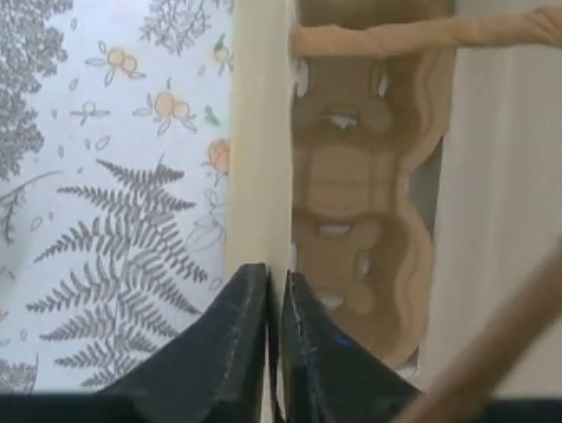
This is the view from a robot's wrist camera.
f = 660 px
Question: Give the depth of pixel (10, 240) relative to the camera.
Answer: 0.374 m

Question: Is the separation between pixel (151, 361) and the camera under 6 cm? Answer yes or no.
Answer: No

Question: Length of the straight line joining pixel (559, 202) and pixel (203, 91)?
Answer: 0.206 m

